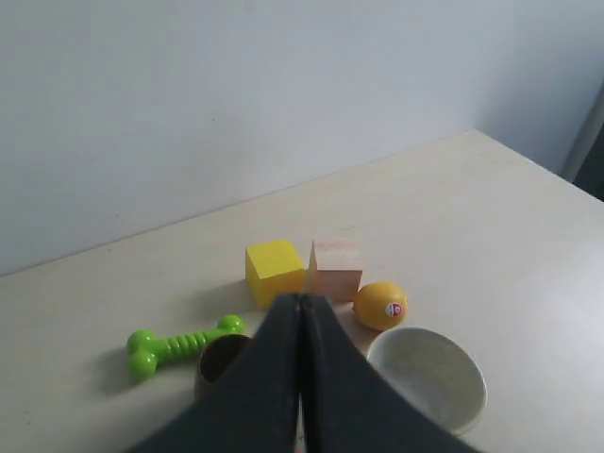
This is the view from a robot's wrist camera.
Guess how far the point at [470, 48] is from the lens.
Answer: 84.9cm
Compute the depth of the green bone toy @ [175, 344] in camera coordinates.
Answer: 52.5cm
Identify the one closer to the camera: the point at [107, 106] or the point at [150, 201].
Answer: the point at [107, 106]
